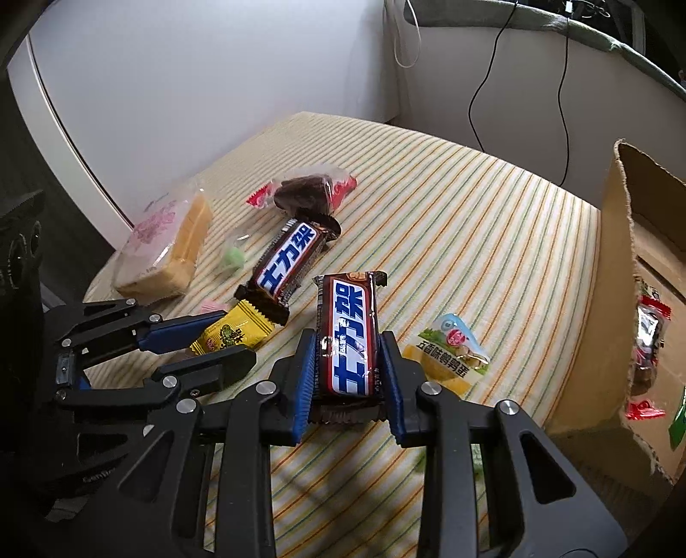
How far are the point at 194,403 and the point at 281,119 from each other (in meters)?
0.394

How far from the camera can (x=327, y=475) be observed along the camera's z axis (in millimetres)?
95

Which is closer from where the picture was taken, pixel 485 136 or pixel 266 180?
pixel 266 180

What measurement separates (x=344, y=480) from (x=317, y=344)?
0.067 metres

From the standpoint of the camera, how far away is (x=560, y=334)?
0.110 meters

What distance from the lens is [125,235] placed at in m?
0.273

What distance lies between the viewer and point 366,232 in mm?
180

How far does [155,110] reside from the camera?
22.7 centimetres

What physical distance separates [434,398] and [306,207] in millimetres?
156

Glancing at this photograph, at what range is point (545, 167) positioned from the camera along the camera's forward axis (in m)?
0.390

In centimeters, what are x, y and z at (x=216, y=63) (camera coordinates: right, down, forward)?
(-17.7, -28.7, 25.0)

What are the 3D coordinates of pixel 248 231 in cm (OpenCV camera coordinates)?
(-7.9, -3.2, 20.5)

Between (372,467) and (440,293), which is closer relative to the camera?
(372,467)

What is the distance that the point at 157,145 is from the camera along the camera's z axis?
0.258 meters

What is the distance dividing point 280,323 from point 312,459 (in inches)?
3.11

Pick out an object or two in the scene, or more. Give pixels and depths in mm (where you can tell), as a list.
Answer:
- cloth (492, 223): 165 mm
- quail-egg packet (454, 351): 107 mm
- box (613, 274)

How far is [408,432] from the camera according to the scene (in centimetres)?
6.3

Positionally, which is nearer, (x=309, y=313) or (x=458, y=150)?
(x=309, y=313)
